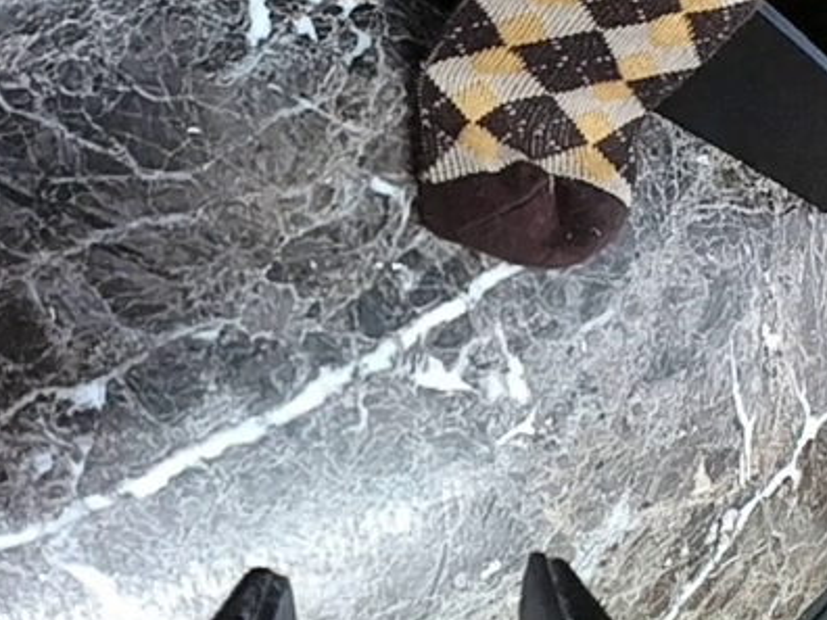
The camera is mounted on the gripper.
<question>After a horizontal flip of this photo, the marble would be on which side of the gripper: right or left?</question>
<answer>Right.</answer>
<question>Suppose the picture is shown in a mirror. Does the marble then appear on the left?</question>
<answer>No.</answer>
